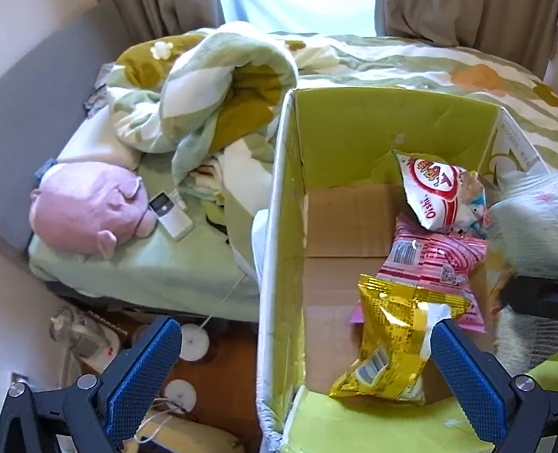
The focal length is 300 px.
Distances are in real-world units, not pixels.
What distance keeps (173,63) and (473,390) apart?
0.97 metres

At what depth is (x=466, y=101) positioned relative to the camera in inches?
10.09

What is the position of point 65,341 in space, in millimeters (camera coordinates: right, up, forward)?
(-749, -384, 769)

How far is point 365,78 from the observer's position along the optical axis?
2.669ft

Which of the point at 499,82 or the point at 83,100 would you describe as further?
the point at 83,100

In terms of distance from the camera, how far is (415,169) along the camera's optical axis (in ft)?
0.86

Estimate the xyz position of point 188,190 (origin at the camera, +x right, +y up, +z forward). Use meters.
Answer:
(-0.202, 0.080, 0.633)

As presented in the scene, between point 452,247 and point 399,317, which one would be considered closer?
point 399,317

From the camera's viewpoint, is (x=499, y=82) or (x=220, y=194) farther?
(x=499, y=82)

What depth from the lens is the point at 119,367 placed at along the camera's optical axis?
72 mm

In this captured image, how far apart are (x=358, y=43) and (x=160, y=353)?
1110 mm

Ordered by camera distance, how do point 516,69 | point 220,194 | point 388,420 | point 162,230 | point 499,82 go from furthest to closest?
point 516,69, point 499,82, point 162,230, point 220,194, point 388,420

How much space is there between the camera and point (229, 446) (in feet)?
1.91

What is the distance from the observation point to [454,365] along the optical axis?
7.8cm

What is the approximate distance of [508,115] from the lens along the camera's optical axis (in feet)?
0.78

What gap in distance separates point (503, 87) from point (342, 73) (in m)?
0.58

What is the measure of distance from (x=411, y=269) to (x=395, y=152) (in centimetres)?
15.3

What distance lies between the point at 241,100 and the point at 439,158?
33.9 cm

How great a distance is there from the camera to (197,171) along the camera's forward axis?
59.0 centimetres

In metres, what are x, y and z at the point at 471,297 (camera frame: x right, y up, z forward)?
(0.158, -0.059, 0.203)

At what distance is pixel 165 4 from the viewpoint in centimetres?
93.4

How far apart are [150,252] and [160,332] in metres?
0.57

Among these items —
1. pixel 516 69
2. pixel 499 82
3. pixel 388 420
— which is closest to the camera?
pixel 388 420
